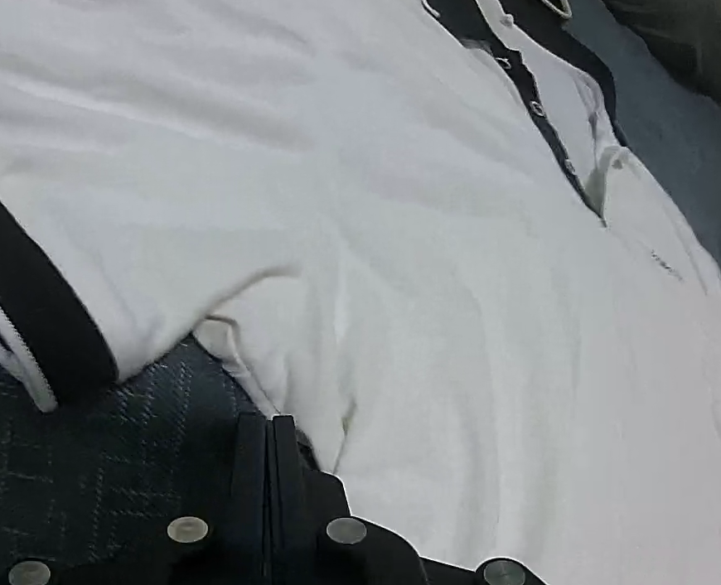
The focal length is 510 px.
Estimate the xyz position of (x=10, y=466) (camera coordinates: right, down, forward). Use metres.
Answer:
(-0.074, 0.039, 0.087)

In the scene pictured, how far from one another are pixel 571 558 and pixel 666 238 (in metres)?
0.304

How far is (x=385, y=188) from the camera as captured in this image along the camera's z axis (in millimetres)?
179

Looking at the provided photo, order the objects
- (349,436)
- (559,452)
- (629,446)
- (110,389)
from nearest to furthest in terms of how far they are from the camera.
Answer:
(110,389) < (349,436) < (559,452) < (629,446)

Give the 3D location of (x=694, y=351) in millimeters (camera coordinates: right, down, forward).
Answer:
(263, 44, 337)

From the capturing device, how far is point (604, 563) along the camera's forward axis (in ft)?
0.627

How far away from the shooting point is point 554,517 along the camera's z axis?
0.582 ft

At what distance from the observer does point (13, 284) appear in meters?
0.088

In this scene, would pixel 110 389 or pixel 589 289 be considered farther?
pixel 589 289

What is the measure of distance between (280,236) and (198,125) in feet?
0.137

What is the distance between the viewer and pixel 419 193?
0.190 m

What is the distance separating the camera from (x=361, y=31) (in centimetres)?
20.5

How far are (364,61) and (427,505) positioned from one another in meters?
0.167

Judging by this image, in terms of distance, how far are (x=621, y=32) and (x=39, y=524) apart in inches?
37.38

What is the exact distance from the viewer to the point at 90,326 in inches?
3.67

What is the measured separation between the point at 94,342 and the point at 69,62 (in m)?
0.088

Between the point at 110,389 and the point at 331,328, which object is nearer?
the point at 110,389

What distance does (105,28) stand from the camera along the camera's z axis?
0.131 metres

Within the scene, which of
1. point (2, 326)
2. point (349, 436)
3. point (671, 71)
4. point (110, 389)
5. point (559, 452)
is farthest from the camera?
point (671, 71)

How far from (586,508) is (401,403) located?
11.3 centimetres

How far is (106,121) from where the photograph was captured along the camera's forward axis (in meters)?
0.123

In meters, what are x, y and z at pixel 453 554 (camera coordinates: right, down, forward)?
(0.032, 0.080, 0.143)

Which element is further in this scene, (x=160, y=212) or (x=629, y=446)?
(x=629, y=446)
